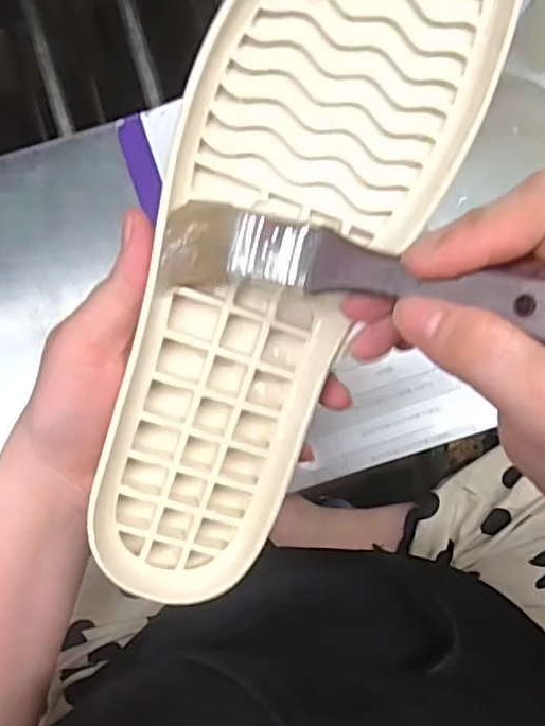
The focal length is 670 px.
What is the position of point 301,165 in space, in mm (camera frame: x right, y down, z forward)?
(11, -73, 284)

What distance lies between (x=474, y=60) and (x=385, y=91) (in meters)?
0.04

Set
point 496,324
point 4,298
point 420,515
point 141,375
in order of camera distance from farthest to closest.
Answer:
1. point 420,515
2. point 4,298
3. point 141,375
4. point 496,324

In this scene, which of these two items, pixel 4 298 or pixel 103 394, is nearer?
pixel 103 394

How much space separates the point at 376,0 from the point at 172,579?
9.67 inches

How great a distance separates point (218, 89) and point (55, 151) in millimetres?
212

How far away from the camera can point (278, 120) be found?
0.28 metres

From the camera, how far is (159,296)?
0.27m

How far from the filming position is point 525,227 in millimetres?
214

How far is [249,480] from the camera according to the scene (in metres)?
0.30

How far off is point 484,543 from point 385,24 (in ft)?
1.23

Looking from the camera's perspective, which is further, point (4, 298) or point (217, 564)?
point (4, 298)

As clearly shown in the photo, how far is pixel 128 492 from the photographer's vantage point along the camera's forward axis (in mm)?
292

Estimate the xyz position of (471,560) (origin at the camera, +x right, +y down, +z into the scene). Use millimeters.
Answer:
(157, 158, 514)

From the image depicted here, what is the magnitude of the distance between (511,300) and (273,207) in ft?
0.34

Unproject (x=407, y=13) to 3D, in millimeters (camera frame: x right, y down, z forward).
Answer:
(50, -125, 284)

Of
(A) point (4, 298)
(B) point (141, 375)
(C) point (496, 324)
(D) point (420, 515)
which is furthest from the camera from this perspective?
(D) point (420, 515)

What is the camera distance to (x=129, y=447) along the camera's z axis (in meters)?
0.29

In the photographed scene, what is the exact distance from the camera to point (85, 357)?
27.2 cm

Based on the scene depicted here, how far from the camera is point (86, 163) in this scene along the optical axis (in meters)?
0.45

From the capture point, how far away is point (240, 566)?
297 millimetres

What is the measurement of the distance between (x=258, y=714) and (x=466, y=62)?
25.2 cm
